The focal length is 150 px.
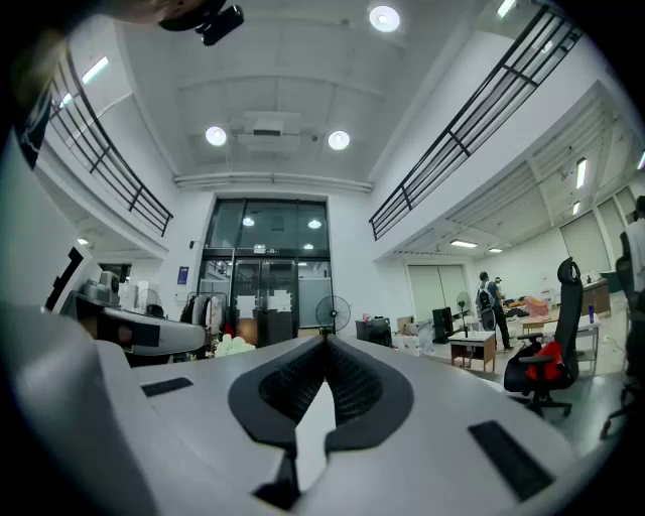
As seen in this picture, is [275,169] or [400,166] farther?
[275,169]

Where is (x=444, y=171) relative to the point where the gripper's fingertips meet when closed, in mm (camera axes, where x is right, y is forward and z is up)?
(2324, 2203, 1832)

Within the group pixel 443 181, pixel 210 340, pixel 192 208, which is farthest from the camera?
pixel 192 208

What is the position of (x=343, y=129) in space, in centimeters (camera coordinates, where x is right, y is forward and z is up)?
(47.6, 368.6, 393.0)

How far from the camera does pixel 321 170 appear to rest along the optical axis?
5.086 m

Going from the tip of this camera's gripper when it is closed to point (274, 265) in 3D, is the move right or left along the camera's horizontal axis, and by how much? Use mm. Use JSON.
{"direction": "left", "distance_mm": 1544}

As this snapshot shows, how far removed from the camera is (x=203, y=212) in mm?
4046

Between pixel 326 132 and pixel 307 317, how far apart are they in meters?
5.504

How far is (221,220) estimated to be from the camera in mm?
4560

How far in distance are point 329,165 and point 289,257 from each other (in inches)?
140.86

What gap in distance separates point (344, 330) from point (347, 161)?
215.71 inches

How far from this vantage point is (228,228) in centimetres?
452.2

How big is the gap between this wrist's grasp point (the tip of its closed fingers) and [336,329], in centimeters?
423.6

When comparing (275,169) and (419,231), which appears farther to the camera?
(275,169)

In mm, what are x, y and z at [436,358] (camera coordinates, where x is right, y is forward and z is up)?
(2587, 2795, -2269)

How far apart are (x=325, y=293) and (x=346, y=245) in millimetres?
1637

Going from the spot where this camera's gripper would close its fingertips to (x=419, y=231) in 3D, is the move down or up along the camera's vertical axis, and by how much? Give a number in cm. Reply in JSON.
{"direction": "up", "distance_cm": 71.2}

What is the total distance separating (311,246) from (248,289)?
7.648 ft

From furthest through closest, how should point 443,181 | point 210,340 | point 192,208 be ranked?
point 192,208, point 210,340, point 443,181

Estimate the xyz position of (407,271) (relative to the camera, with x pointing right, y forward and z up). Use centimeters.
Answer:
(279.9, 496.2, -33.0)

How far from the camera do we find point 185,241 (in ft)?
11.927

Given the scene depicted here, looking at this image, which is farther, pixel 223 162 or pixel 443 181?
pixel 223 162

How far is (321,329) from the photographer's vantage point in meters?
4.065

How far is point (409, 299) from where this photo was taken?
15.422 feet

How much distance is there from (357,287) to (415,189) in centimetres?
302.6

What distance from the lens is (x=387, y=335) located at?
10.628 ft

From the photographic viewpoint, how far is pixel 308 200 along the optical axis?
5.372 meters
